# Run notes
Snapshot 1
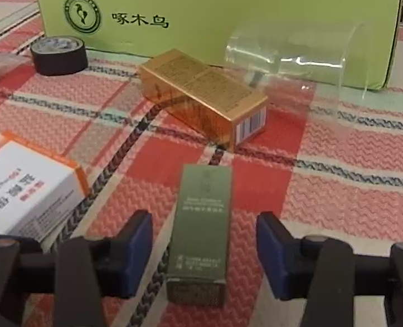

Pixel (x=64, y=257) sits 9 cm from the camera.
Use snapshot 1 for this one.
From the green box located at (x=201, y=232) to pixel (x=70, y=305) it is 9 cm.
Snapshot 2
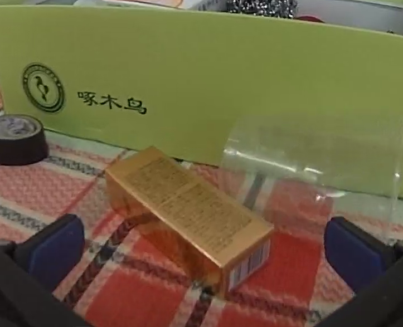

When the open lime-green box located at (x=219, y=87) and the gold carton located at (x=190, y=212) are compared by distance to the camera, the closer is the gold carton.
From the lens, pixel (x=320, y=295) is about 17 cm away.
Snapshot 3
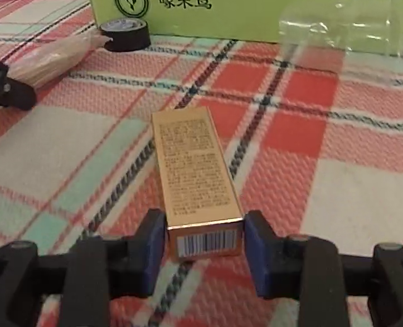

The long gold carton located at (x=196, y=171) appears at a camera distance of 15 cm.
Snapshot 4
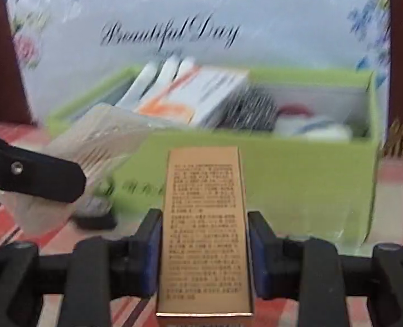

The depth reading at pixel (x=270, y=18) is 40 cm.
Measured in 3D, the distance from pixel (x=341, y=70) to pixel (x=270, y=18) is 9 cm.
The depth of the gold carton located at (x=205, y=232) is 13 cm.
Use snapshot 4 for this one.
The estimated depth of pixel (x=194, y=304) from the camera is 11 cm.
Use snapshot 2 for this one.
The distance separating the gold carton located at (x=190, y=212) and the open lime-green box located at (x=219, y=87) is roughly 7 cm.
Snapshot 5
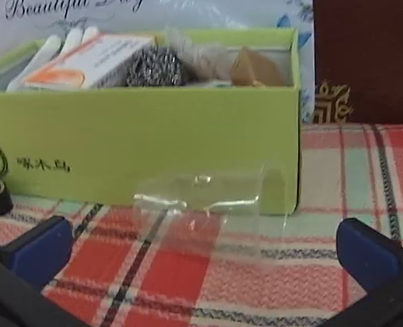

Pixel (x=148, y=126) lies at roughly 25 cm from the camera.
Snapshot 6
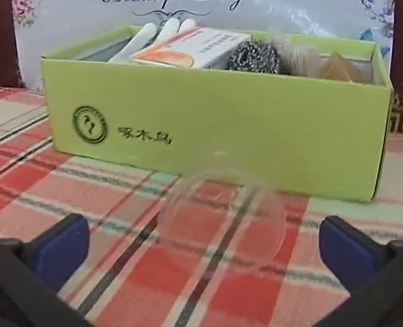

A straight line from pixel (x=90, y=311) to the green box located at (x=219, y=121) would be 16 cm long.
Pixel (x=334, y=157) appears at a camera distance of 28 cm.
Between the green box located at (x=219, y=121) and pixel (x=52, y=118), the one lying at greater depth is pixel (x=52, y=118).
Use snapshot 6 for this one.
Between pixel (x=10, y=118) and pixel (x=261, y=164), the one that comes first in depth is pixel (x=261, y=164).
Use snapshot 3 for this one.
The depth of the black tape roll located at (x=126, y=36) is 32 cm.
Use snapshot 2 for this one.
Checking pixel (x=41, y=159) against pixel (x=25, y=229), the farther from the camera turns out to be pixel (x=41, y=159).
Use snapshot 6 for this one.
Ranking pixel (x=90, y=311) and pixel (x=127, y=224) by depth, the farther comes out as pixel (x=127, y=224).
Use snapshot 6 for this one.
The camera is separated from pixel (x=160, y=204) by 29 cm.
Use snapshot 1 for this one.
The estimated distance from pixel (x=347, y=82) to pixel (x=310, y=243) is 20 cm.
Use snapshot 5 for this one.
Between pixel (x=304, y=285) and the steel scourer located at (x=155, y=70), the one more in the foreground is pixel (x=304, y=285).
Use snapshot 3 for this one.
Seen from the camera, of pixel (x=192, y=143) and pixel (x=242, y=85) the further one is pixel (x=242, y=85).
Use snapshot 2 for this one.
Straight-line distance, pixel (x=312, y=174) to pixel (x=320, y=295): 6 cm.
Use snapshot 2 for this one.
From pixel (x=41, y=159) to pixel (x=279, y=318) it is 17 cm.
